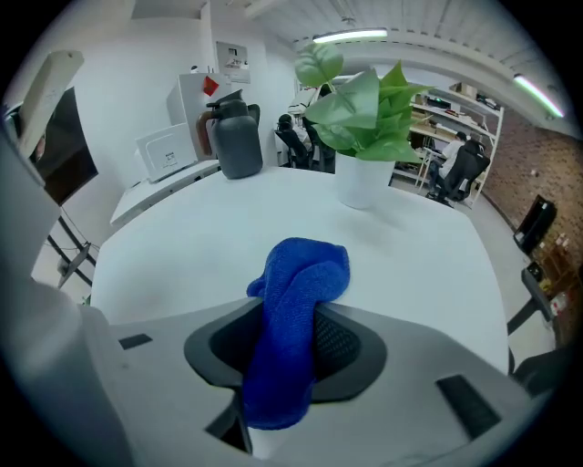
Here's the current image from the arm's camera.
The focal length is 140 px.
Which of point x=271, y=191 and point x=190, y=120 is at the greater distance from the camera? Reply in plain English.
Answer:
Point x=190, y=120 sits farther back.
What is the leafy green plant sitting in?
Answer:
The plant is in a white pot on the table.
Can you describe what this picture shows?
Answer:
A gripper holds a blue cloth over a white table with a dark jug and a potted plant, in a room with shelves, office chairs and a brick wall.
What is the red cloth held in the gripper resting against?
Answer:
The cloth in the gripper is blue, not red.
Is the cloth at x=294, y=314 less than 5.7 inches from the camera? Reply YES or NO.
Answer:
YES
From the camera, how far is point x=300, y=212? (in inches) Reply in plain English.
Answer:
Around 8.7 inches.
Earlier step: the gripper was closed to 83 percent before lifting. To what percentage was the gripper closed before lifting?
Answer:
83 percent
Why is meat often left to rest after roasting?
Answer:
Resting lets the juices settle back through the meat so less runs out when it is cut.
